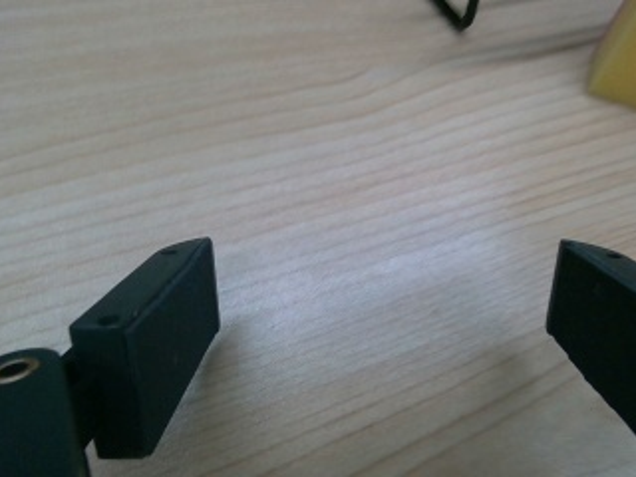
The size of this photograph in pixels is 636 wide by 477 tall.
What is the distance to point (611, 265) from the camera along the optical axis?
0.075 metres

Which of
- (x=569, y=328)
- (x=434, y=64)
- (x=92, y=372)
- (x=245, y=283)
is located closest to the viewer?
(x=92, y=372)

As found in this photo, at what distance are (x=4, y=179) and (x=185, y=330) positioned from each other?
3.67 inches

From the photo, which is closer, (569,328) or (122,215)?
(569,328)

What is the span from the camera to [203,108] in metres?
0.149

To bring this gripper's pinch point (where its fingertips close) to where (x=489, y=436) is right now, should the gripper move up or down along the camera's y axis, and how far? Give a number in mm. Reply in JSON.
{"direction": "down", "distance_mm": 37}

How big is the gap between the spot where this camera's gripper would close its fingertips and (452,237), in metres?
0.026

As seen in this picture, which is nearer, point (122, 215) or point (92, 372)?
point (92, 372)

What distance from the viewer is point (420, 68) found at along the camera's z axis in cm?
16.2

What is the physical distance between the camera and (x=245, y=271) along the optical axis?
0.117m

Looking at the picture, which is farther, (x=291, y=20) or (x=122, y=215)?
(x=291, y=20)

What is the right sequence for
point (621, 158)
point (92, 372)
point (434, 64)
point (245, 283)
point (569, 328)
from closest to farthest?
1. point (92, 372)
2. point (569, 328)
3. point (245, 283)
4. point (621, 158)
5. point (434, 64)

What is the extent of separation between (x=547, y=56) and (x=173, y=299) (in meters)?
0.171

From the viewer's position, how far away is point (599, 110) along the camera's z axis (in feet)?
0.497

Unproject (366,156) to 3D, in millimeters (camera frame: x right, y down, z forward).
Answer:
(16, -27, 138)

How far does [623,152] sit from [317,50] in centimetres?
11.6

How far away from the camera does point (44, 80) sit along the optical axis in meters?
0.154

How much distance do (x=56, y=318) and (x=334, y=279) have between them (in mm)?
70

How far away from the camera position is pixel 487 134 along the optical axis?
5.69 inches

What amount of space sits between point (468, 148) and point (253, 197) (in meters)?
0.072

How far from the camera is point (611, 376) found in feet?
0.241

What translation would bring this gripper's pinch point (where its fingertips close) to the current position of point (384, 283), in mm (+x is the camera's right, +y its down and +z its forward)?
(2, 4, 2)

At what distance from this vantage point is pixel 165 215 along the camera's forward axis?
126 millimetres

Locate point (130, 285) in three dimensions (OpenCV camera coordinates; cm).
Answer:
(-3.1, 0.8, 7.2)

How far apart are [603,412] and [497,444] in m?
0.028

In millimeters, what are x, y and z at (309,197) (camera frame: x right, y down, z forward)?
(-3, -12, 130)

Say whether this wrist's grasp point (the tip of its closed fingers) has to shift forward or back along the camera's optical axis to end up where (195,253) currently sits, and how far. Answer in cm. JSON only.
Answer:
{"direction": "back", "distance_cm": 3.0}
